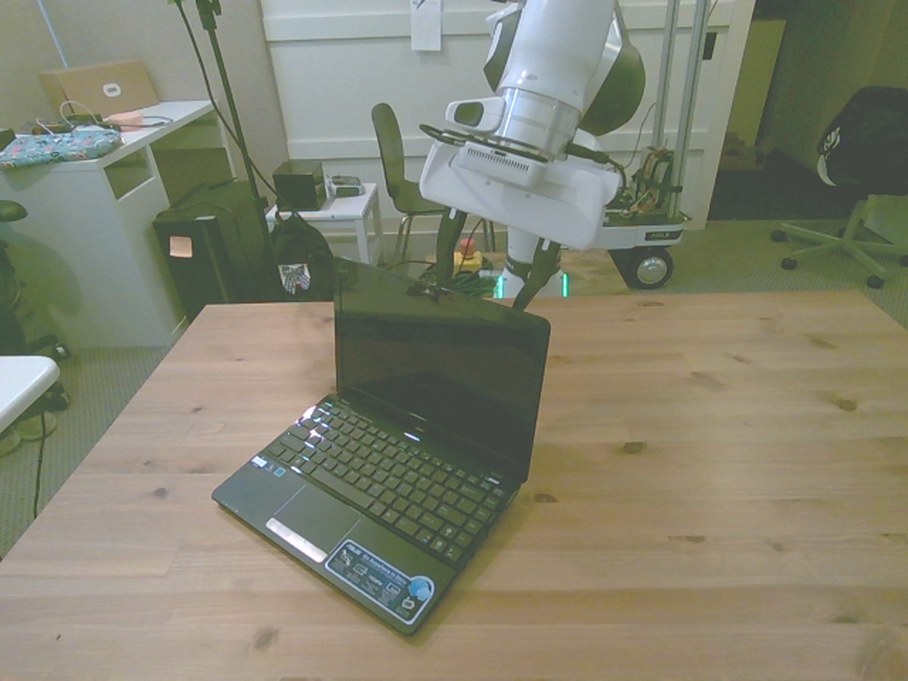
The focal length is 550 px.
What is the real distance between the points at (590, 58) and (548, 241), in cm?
17.2
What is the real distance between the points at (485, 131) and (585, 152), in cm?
10.0
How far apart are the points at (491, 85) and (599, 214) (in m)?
0.207
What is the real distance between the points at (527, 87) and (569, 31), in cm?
5.8
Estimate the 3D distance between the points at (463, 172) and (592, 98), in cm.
16.8
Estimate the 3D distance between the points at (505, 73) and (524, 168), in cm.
10.6
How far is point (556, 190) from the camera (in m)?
0.548
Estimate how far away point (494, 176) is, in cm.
57.0
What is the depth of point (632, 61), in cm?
60.0
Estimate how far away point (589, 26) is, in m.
0.501
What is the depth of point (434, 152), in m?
0.583
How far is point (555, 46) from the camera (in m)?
0.504
